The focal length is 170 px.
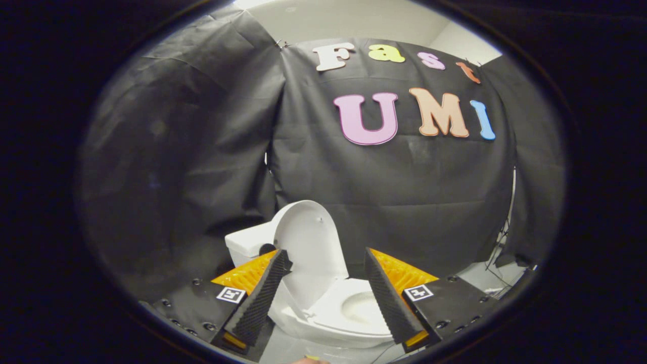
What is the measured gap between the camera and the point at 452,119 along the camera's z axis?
1.929 feet

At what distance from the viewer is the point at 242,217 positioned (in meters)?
0.539

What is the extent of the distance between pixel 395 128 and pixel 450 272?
3.401 ft

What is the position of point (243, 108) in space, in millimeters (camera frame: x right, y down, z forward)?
(-355, -392, 563)

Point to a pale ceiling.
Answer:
(353, 20)

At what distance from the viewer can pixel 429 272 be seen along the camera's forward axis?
0.716 meters

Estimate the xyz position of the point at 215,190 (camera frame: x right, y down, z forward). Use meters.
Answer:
(-0.370, 0.005, 0.457)

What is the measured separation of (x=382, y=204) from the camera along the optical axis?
738mm

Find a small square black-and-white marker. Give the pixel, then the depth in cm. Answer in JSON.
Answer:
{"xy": [230, 295], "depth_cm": 6.0}

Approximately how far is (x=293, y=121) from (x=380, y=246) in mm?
867

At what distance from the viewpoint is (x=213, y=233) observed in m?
0.421

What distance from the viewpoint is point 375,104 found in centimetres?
67.6

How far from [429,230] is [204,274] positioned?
38.07 inches

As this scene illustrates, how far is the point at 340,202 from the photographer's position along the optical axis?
0.789 metres

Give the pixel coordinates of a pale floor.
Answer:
[486,278]

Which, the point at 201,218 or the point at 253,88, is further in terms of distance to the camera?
the point at 253,88

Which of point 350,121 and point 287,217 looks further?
point 350,121

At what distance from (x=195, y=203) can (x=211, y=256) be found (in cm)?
20.1

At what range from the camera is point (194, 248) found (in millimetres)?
348

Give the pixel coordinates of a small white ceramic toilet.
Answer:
[328,312]

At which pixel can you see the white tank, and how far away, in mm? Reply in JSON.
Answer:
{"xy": [248, 242], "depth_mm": 337}

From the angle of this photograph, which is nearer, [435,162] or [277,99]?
[435,162]
